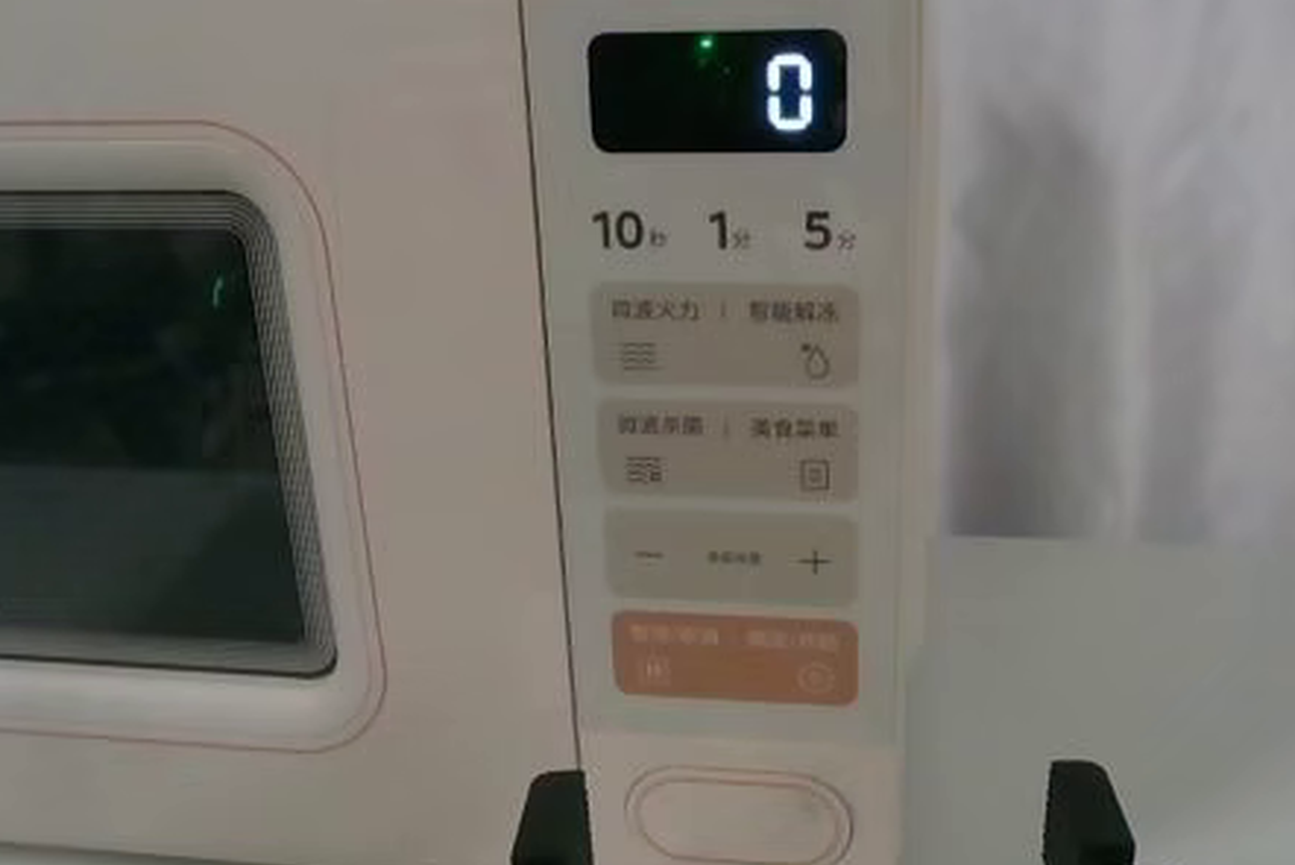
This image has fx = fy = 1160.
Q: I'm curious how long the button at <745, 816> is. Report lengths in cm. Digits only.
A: 5.7
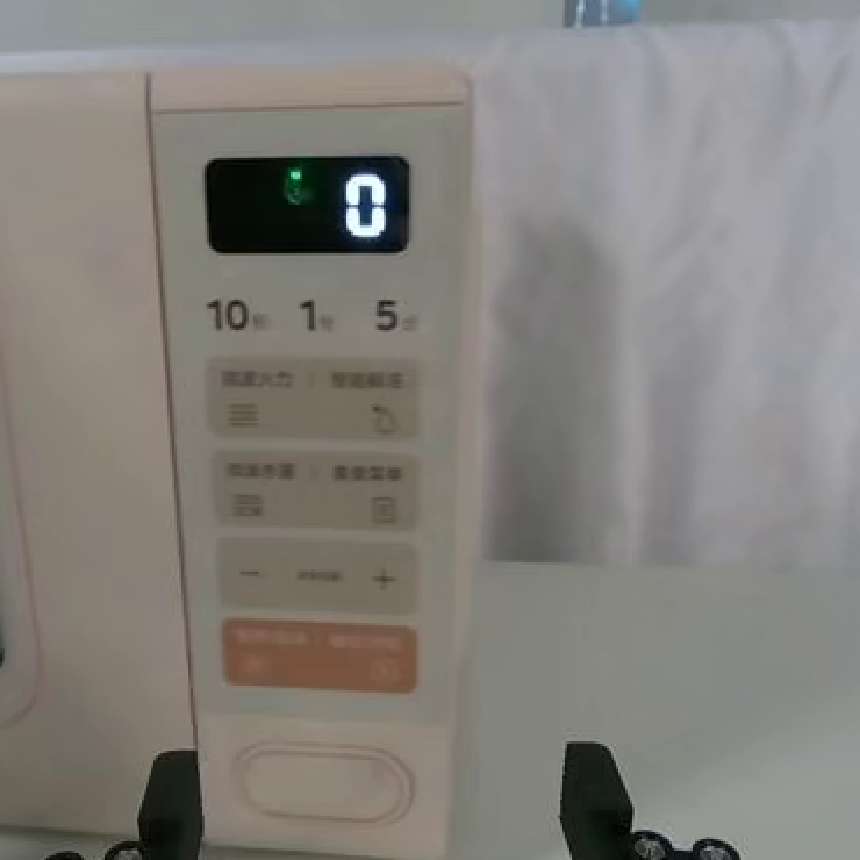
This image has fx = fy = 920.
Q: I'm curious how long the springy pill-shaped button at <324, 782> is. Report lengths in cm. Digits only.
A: 5.7
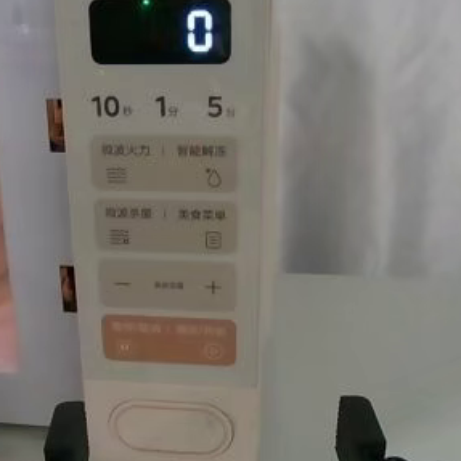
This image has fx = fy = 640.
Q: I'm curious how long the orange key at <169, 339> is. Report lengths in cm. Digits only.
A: 5.9
